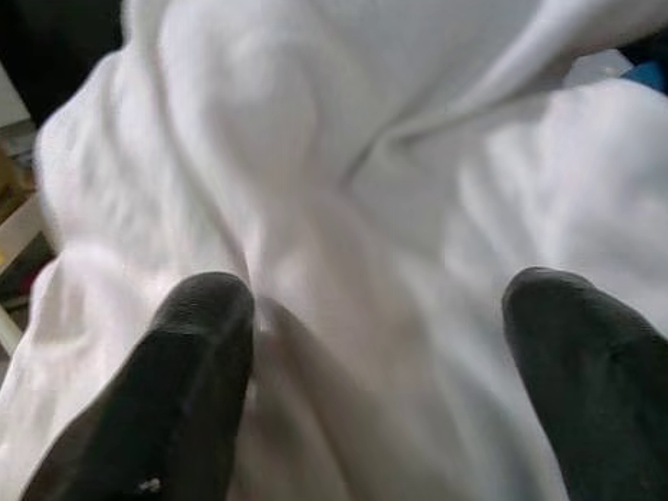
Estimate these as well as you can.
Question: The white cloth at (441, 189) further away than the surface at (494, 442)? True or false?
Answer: true

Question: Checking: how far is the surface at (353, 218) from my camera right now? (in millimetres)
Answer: 132 mm

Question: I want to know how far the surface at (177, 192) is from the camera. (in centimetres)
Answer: 12.9 cm

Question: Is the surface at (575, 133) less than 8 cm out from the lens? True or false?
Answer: false

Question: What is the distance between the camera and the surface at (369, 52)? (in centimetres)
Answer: 14.2 cm

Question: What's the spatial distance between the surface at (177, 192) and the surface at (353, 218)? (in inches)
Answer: 1.5 in

